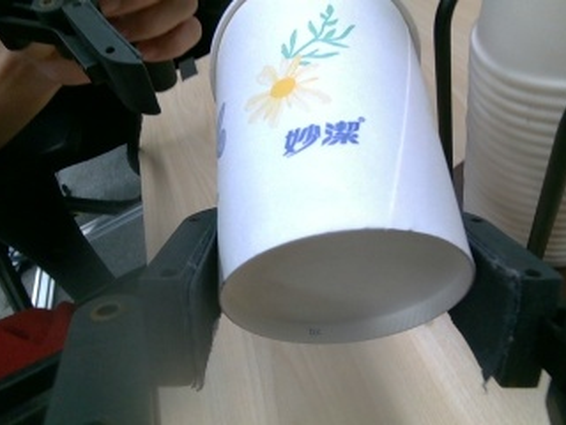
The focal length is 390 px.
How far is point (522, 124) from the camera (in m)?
0.132
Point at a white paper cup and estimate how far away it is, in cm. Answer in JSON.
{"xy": [347, 266], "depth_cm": 6.6}
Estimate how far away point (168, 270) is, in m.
0.061
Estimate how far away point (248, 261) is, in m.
0.061
